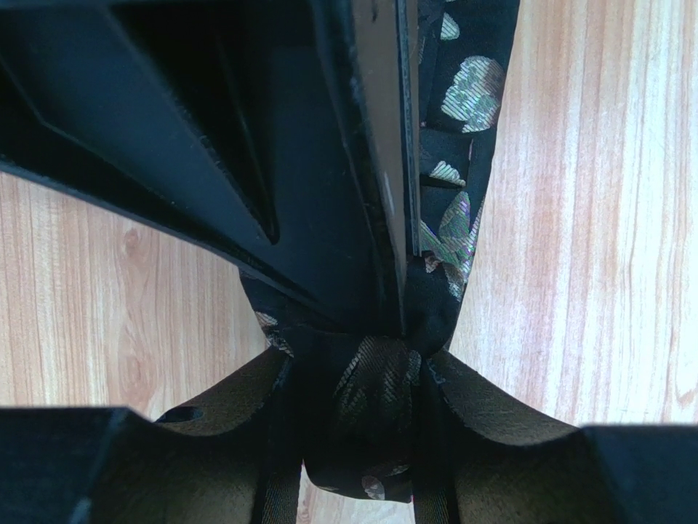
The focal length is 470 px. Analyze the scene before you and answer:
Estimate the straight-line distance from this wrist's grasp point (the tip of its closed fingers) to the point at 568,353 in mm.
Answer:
70

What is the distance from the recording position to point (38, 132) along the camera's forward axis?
75 millimetres

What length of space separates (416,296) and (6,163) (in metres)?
0.082

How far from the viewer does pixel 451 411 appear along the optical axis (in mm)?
79

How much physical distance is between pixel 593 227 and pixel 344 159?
10.8 cm

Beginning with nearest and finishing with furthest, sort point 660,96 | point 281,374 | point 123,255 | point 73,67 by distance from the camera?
point 73,67 → point 281,374 → point 660,96 → point 123,255

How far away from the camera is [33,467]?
1.24 inches

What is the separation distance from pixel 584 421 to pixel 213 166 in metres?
0.145

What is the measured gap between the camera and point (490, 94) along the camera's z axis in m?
0.136

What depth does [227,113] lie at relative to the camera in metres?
0.068

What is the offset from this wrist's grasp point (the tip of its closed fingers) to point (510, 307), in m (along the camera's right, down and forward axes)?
(0.049, -0.006, 0.003)

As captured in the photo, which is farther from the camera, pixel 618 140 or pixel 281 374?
pixel 618 140

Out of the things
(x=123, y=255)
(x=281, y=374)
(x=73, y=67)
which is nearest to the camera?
(x=73, y=67)

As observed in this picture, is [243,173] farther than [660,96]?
No

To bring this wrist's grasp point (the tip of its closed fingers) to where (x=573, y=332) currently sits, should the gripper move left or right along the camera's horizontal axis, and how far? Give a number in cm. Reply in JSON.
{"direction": "right", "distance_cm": 7.0}

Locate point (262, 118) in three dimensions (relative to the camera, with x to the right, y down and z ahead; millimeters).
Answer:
(-12, -20, 67)

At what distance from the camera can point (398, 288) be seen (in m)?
0.096

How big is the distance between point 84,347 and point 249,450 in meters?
0.130

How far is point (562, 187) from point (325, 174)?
0.100 metres

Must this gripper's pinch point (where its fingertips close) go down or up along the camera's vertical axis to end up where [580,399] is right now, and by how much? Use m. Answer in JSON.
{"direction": "down", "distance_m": 0.025}

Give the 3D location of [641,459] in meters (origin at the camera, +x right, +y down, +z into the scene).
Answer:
(0.020, 0.014, 0.032)

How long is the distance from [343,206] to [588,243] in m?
0.102

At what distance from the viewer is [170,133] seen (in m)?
0.071

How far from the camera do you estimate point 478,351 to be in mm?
155

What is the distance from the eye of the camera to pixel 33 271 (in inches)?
6.61

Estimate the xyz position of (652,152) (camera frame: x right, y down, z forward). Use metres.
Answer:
(0.092, -0.033, 0.140)

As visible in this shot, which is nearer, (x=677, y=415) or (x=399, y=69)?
(x=399, y=69)
